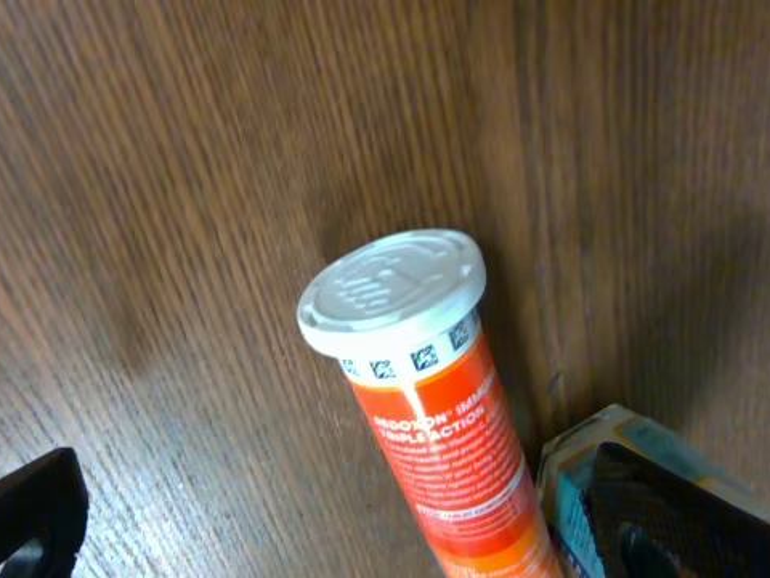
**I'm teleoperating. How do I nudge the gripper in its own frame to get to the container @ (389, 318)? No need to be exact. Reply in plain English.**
Approximately 1 cm to the right, 3 cm up and 0 cm forward.

